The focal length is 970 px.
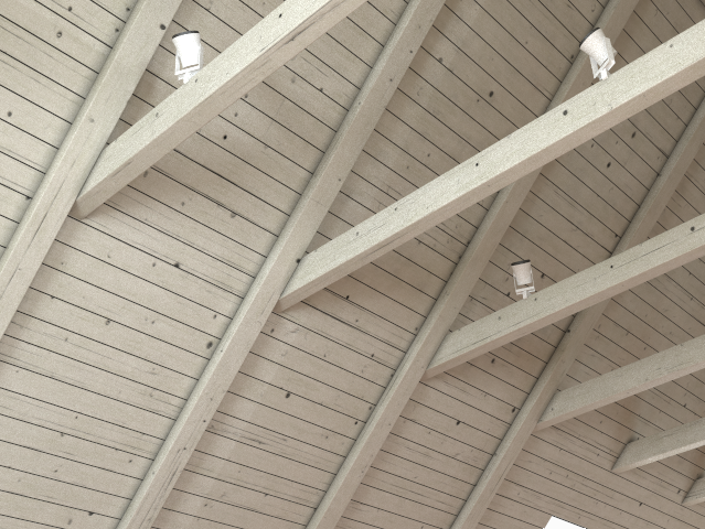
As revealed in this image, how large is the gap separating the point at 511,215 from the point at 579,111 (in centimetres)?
86

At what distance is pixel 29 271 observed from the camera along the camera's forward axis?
2.18 m

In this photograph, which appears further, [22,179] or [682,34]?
[22,179]

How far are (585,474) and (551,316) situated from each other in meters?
1.18

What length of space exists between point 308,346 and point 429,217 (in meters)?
0.62

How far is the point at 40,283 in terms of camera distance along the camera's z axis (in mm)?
2241

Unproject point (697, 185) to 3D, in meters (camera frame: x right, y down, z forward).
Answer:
(1.21, -0.28, 3.41)

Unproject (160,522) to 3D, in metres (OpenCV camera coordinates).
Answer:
(-0.53, 0.71, 2.62)

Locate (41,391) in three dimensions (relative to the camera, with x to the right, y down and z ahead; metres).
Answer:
(-0.74, 0.30, 2.32)

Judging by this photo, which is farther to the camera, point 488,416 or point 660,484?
point 660,484

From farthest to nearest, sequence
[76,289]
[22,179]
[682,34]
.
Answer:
[76,289] → [22,179] → [682,34]

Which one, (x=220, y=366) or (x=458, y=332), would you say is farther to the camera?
(x=458, y=332)

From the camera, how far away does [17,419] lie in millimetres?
2313

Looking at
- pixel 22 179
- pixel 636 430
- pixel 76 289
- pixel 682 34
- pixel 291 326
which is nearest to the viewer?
pixel 682 34

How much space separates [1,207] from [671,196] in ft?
7.26

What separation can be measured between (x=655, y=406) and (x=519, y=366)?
2.75 feet

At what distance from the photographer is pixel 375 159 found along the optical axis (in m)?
2.63

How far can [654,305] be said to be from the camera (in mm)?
3501

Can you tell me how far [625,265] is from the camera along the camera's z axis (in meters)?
2.56

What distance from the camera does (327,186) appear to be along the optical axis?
252cm

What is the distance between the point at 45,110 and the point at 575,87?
1.51 m

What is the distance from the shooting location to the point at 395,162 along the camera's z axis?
2669mm

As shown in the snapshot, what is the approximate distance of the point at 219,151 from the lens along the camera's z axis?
2378mm
